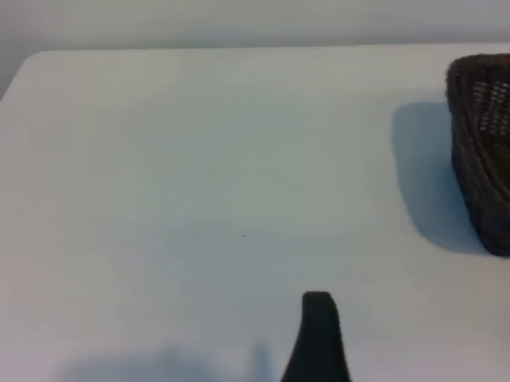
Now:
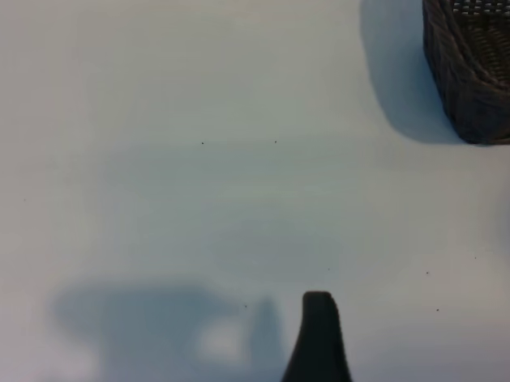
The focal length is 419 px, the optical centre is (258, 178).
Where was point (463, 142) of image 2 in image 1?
[488, 254]
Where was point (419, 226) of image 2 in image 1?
[444, 335]
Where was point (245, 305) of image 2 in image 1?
out of view
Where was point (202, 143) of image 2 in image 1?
[240, 231]
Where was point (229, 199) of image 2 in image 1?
[261, 288]
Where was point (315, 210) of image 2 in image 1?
[342, 308]
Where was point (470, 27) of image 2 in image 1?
[497, 144]
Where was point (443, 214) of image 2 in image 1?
[468, 325]
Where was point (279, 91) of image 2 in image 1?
[314, 189]
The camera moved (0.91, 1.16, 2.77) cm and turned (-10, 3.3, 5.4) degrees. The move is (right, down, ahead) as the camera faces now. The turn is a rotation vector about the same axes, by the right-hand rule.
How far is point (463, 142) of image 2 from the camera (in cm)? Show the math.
Same point in image 1: (488, 254)
Lens distortion: small
Corrected for the turn = (488, 254) rotated by (10, -3.3, -5.4) degrees = (458, 159)
Parallax in y = 159 - 142 = 17 px
Pixels from centre = 159 - 178 = -19 px
Depth = (focal length * move down - pixels from centre * move ahead) / parallax = (419 * 1.16 - (-19) * 2.77) / 17 = (486.04 - (-52.63)) / 17 = 538.67 / 17 = 31.7 cm
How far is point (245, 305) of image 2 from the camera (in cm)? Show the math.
Same point in image 1: out of view, so can't triangulate
Depth by eye ~ 25.4 cm
